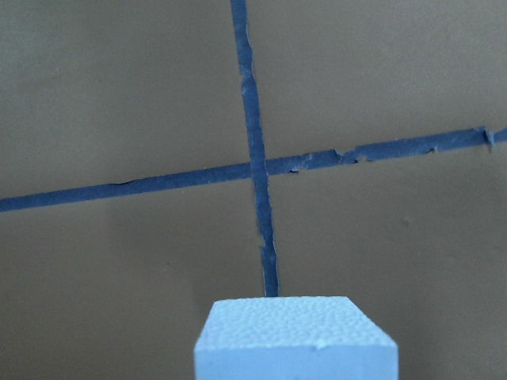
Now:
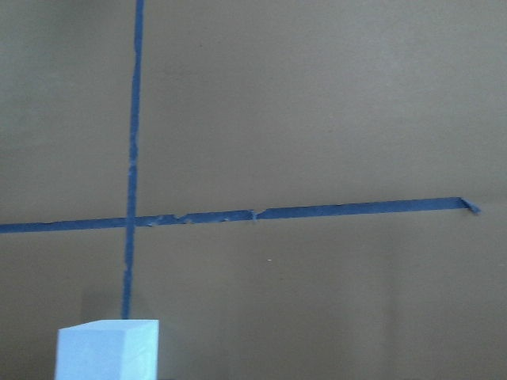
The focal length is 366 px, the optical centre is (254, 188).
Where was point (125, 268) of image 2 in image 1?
[261, 243]
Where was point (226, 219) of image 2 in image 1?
[436, 148]
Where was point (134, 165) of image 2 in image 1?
[250, 77]
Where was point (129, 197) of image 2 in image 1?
[250, 129]
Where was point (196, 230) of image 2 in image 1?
[380, 172]
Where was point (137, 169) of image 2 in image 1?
[256, 83]
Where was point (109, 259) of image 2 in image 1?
[232, 230]
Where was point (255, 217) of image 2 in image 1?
[492, 139]
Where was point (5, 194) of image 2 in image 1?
[47, 146]
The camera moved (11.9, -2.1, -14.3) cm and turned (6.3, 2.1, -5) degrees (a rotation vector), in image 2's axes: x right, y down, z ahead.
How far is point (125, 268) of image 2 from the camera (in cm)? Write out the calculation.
In image 1: (261, 243)
Lens distortion: small
With the camera's turn undone = (261, 243) rotated by (-6.3, -2.1, 5) degrees = (241, 285)
Shift in x = 241 - 125 = 116 px
Pixels from centre = 241 - 254 = -13 px
Depth = (focal length × move right - pixels from centre × move ahead) / shift = (366 × 11.9 - (-13) × (-14.3)) / 116 = (4355.4 - 185.9) / 116 = 4169.5 / 116 = 35.9 cm
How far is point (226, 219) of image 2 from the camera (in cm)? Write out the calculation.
In image 1: (436, 148)
Lens distortion: small
With the camera's turn undone = (436, 148) rotated by (-6.3, -2.1, 5) degrees = (420, 204)
Shift in x = 420 - 226 = 194 px
Pixels from centre = 420 - 254 = 166 px
Depth = (focal length × move right - pixels from centre × move ahead) / shift = (366 × 11.9 - 166 × (-14.3)) / 194 = (4355.4 - (-2373.8)) / 194 = 6729.2 / 194 = 34.7 cm
